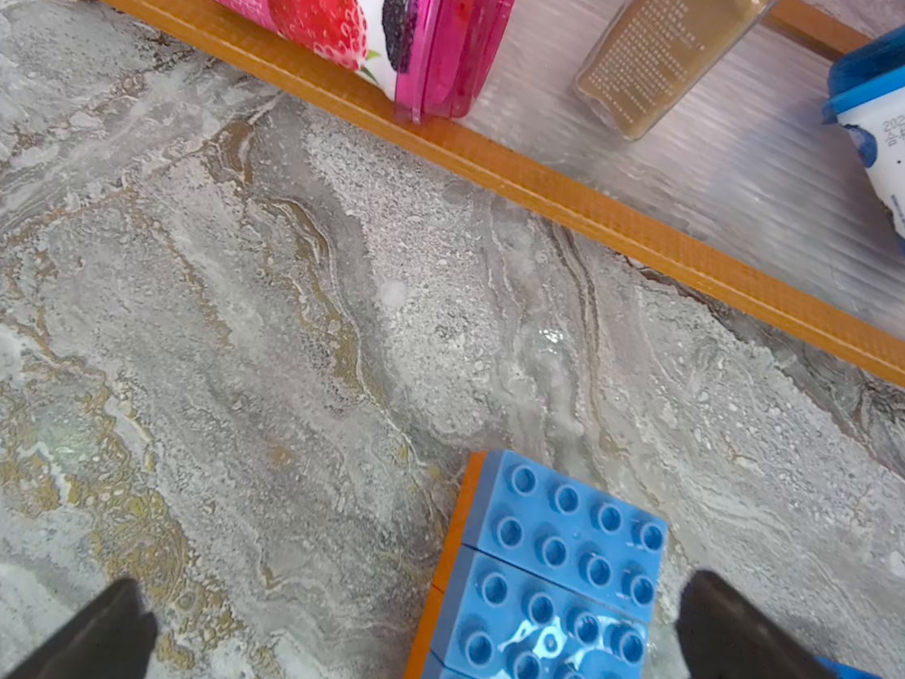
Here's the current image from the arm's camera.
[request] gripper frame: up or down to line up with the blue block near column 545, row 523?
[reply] Down.
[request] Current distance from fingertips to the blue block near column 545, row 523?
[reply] 99mm.
